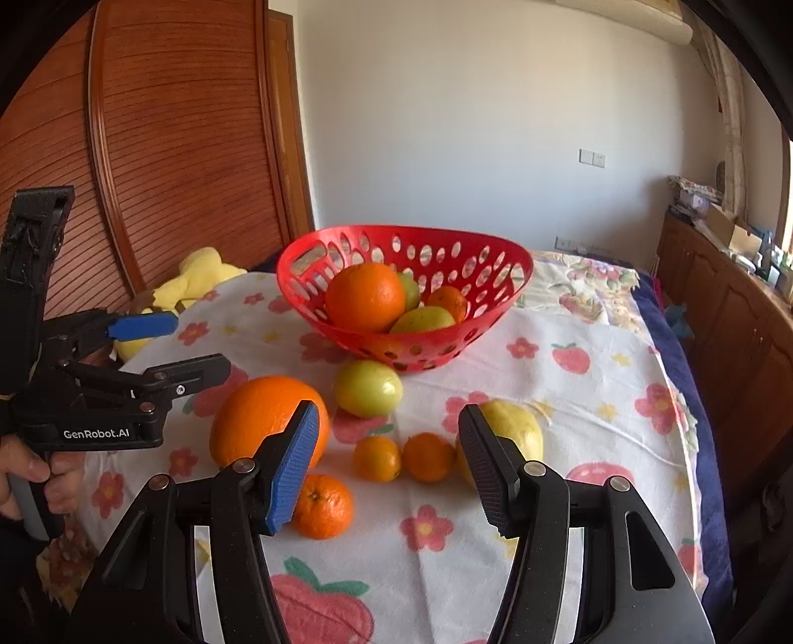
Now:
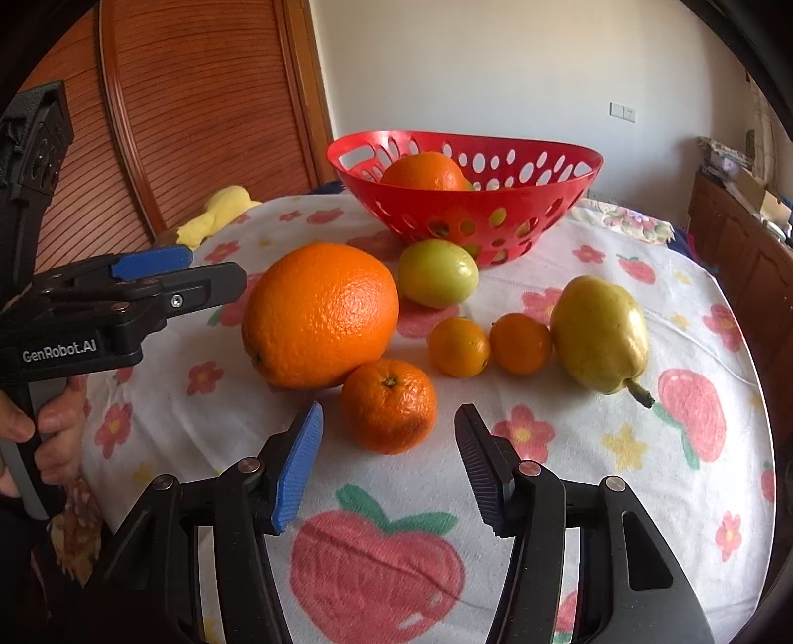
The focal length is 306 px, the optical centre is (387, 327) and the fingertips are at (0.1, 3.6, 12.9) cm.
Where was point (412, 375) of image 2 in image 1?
[331, 491]
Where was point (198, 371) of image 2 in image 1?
[177, 456]
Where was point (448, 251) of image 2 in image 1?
[374, 376]
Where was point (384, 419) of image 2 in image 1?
[311, 520]
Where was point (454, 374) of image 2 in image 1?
[373, 479]
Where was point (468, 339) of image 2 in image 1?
[381, 457]
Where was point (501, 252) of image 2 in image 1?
[429, 363]
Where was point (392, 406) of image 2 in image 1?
[315, 513]
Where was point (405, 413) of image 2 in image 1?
[325, 518]
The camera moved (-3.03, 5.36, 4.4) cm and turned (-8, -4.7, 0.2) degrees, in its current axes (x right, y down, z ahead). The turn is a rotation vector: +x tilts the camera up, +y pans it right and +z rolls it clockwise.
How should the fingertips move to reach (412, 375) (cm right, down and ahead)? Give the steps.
Same point in image 1: (331, 491)
Lens distortion: too large to triangulate
Estimated depth ≈ 13.3 cm
Right of the camera = (x - centre x) · depth / focal length = (412 - 387) · 13.3 / 306 = 1.1 cm
Down from the camera = (y - centre y) · depth / focal length = (375 - 327) · 13.3 / 306 = 2.1 cm
From the fingertips = (right, down, depth) - fingertips = (1.1, 2.1, 13.3) - (0.1, 3.6, 12.9) = (1.0, -1.5, 0.4) cm
If I closed now, would that point be between the fingertips? maybe
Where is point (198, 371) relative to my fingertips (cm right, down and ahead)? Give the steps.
Same point in image 1: (177, 456)
Lens distortion: too large to triangulate
Estimated depth ≈ 20.2 cm
Right of the camera ≈ -14.6 cm
Down from the camera ≈ 3.3 cm
From the fingertips = (right, down, depth) - fingertips = (-14.6, 3.3, 20.2) - (0.1, 3.6, 12.9) = (-14.7, -0.3, 7.3) cm
If I closed now, would that point be between the fingertips? no
